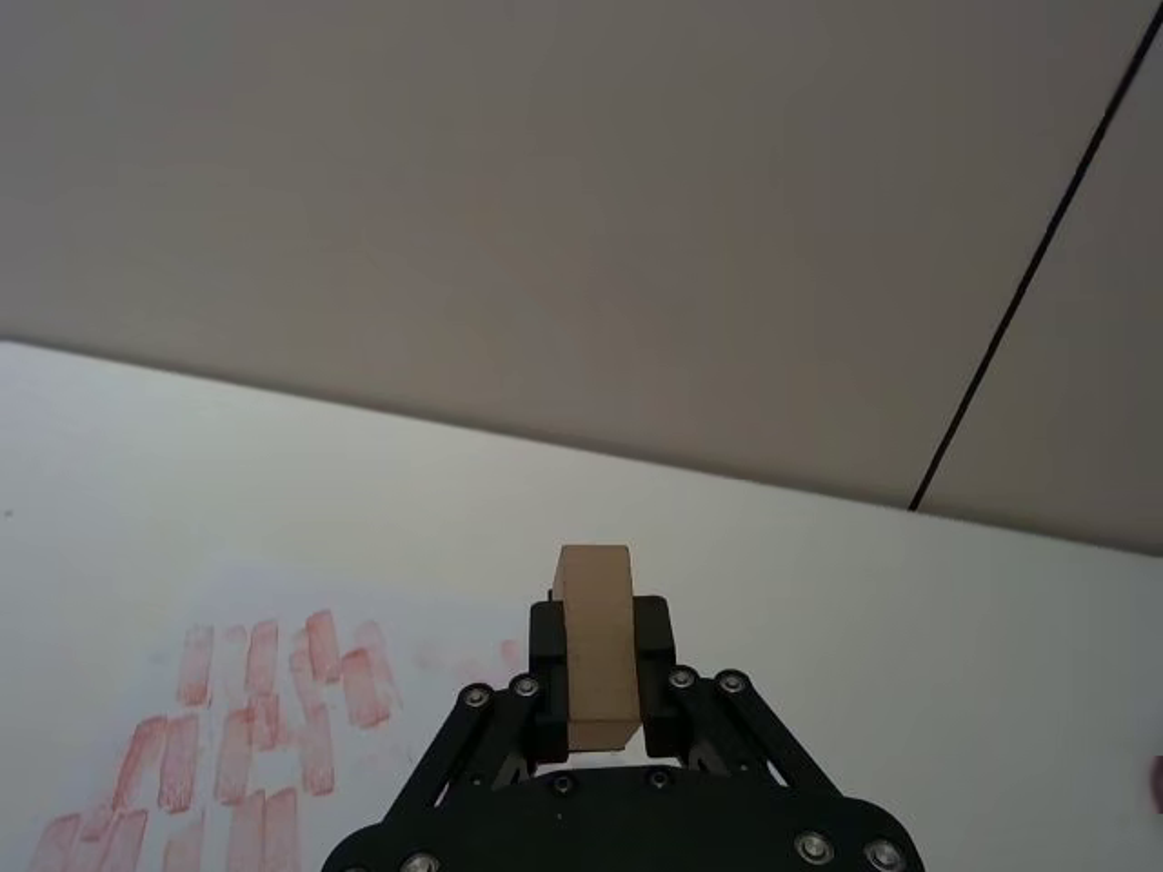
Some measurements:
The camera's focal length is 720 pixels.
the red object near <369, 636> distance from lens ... 34 centimetres
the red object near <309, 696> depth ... 32 centimetres
